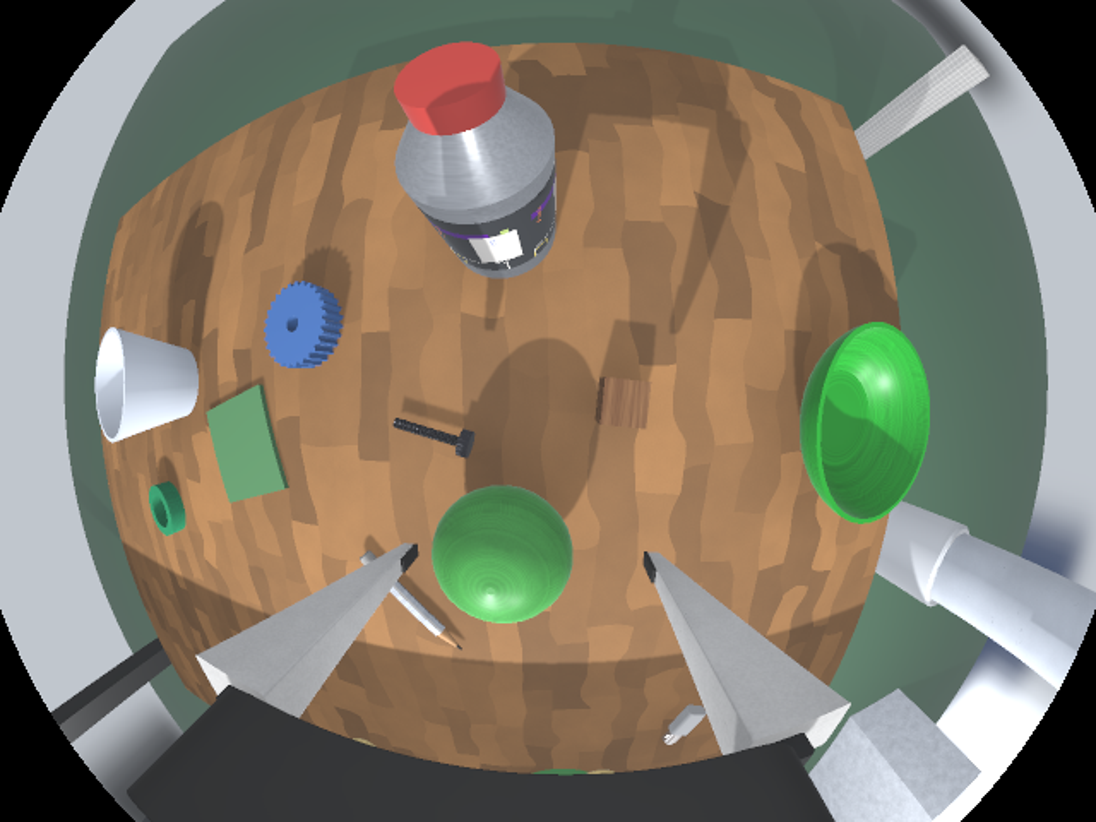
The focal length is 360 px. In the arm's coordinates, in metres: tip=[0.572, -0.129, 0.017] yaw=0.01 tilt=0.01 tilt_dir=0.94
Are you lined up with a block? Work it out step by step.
Block: at (622, 403)
Going straight down, the gripper lands at: (529, 548)
Error right in the picture: about 0.041 m
Error up in the picture: about 0.056 m
Picture right, in the arm's axes = (cos(yaw), sin(yaw)) = (cos(0.01), sin(0.01)) = (1.000, 0.010)
Picture up, in the arm's axes = (-sin(yaw), cos(yaw)) = (-0.010, 1.000)
Move = error right * picture right + error up * picture up = 0.041 * (1.000, 0.010) + 0.056 * (-0.010, 1.000) = (0.040, 0.056) m
Goal = tip + move = (0.572, -0.129) + (0.040, 0.056) = (0.612, -0.073) m
Distance to move = sqrt(0.040^2 + 0.056^2) = 0.069 m
Lined up (within 0.02 m)? 0.069 >= 0.02, so no
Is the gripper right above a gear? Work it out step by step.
Gear: at (312, 326)
Going straight down, the gripper lands at: (529, 548)
Error right in the picture: about -0.127 m
Error up in the picture: about 0.096 m
Picture right, in the arm's axes = (cos(yaw), sin(yaw)) = (cos(0.01), sin(0.01)) = (1.000, 0.010)
Picture up, in the arm's axes = (-sin(yaw), cos(yaw)) = (-0.010, 1.000)
Move = error right * picture right + error up * picture up = -0.127 * (1.000, 0.010) + 0.096 * (-0.010, 1.000) = (-0.128, 0.095) m
Goal = tip + move = (0.572, -0.129) + (-0.128, 0.095) = (0.444, -0.034) m
Distance to move = sqrt((-0.128)^2 + 0.095^2) = 0.159 m
Lined up (within 0.02 m)? 0.159 >= 0.02, so no
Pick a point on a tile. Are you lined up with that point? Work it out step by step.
Tile: at (245, 446)
Going straight down, the gripper lands at: (529, 548)
Error right in the picture: about -0.207 m
Error up in the picture: about 0.022 m
Picture right, in the arm's axes = (cos(yaw), sin(yaw)) = (cos(0.01), sin(0.01)) = (1.000, 0.010)
Picture up, in the arm's axes = (-sin(yaw), cos(yaw)) = (-0.010, 1.000)
Move = error right * picture right + error up * picture up = -0.207 * (1.000, 0.010) + 0.022 * (-0.010, 1.000) = (-0.207, 0.020) m
Goal = tip + move = (0.572, -0.129) + (-0.207, 0.020) = (0.365, -0.109) m
Distance to move = sqrt((-0.207)^2 + 0.020^2) = 0.208 m
Lined up (within 0.02 m)? 0.208 >= 0.02, so no
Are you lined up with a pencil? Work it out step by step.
Pencil: at (415, 607)
Going straight down, the gripper lands at: (529, 548)
Error right in the picture: about -0.076 m
Error up in the picture: about -0.073 m
Picture right, in the arm's axes = (cos(yaw), sin(yaw)) = (cos(0.01), sin(0.01)) = (1.000, 0.010)
Picture up, in the arm's axes = (-sin(yaw), cos(yaw)) = (-0.010, 1.000)
Move = error right * picture right + error up * picture up = -0.076 * (1.000, 0.010) + (-0.073) * (-0.010, 1.000) = (-0.075, -0.074) m
Goal = tip + move = (0.572, -0.129) + (-0.075, -0.074) = (0.497, -0.203) m
Distance to move = sqrt((-0.075)^2 + (-0.074)^2) = 0.105 m
Lined up (within 0.02 m)? 0.105 >= 0.02, so no
